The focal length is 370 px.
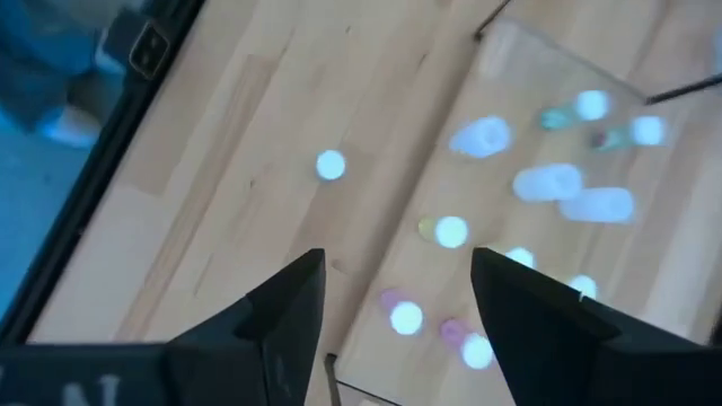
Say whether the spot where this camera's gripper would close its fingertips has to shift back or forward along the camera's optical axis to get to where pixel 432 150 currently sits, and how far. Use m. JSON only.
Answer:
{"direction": "forward", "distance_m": 0.264}

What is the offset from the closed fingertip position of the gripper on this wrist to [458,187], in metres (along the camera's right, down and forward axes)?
(0.088, -0.032, 0.261)

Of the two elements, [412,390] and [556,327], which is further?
[412,390]

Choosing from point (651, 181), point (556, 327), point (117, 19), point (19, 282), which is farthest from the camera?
point (651, 181)

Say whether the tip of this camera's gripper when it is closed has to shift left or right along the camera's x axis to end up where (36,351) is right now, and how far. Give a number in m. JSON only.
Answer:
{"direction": "left", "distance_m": 0.041}

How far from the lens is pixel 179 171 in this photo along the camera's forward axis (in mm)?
375

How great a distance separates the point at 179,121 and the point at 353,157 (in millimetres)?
184

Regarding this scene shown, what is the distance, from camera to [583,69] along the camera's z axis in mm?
393

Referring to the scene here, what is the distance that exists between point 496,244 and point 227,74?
1.086ft

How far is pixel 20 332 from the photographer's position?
0.351m

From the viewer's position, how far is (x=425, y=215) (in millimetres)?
365

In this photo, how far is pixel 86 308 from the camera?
14.17 inches

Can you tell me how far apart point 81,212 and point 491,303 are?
0.409m

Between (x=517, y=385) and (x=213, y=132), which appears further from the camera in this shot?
(x=213, y=132)

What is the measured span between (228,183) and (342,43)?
19.5 centimetres

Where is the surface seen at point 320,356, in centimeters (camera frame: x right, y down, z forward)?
(-4.3, 16.6, 39.0)

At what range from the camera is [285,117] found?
1.281 ft

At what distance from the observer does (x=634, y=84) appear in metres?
0.453

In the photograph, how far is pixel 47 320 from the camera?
355 millimetres

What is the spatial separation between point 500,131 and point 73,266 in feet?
1.398

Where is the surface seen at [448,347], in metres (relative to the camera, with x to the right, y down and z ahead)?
(0.087, 0.146, 0.363)

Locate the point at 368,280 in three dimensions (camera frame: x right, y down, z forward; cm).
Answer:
(0.8, 8.6, 39.9)

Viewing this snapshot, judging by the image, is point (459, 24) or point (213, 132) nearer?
point (213, 132)

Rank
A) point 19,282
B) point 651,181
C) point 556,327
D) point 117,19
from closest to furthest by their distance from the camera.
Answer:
point 556,327 < point 117,19 < point 19,282 < point 651,181

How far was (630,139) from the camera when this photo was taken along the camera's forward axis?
1.121 ft

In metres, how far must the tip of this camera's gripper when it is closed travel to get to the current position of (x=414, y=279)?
0.262

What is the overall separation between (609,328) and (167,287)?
1.299ft
